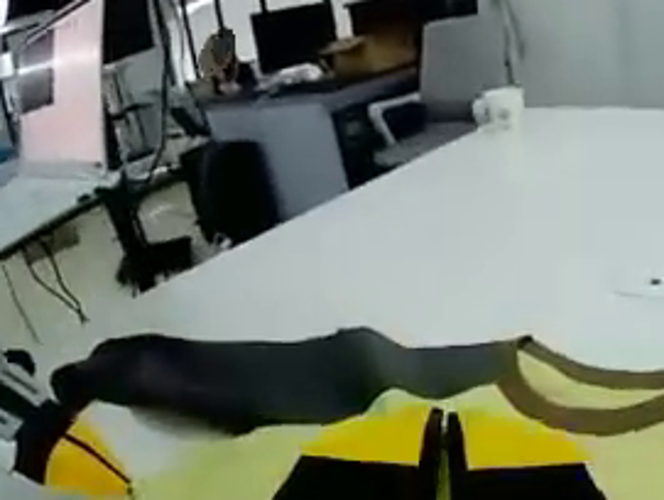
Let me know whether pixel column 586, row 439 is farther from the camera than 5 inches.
yes

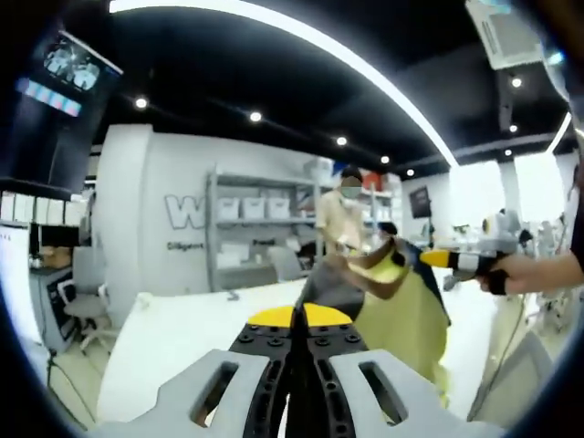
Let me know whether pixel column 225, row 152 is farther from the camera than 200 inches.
no

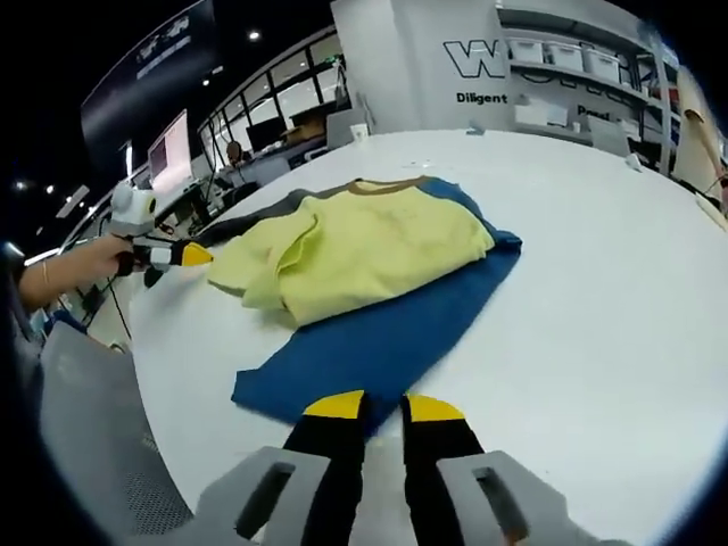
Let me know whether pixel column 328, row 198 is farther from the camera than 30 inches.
no

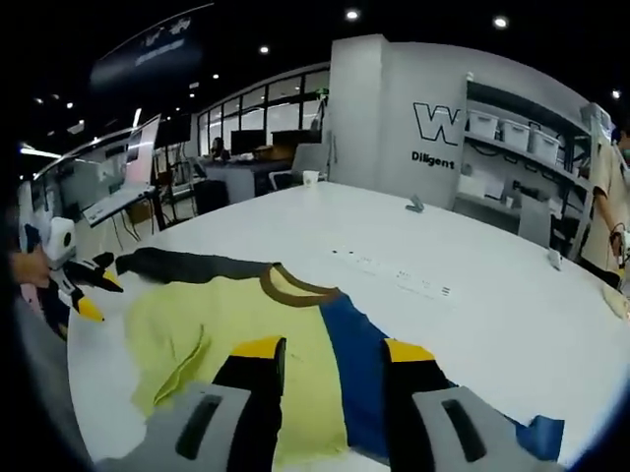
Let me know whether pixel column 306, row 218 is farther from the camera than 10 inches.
yes

